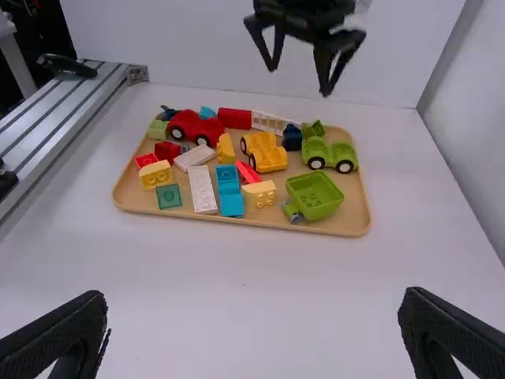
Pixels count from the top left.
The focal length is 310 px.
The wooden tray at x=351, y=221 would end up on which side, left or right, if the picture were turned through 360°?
Right
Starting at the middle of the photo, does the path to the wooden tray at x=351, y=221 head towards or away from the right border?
Towards
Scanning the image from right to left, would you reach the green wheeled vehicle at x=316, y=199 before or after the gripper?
Before
